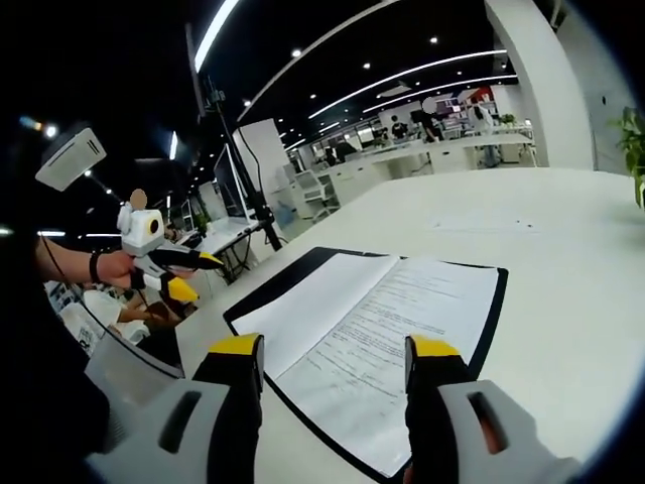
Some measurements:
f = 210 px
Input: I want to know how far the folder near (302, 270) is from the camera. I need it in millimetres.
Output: Around 509 mm.
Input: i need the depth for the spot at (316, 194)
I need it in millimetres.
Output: Around 3331 mm.
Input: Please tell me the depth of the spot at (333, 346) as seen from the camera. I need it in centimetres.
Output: Around 26 cm.
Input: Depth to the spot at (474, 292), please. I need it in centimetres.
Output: Around 24 cm.
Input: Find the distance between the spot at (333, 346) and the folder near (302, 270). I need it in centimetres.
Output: Around 27 cm.
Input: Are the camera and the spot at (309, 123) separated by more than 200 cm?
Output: Yes.
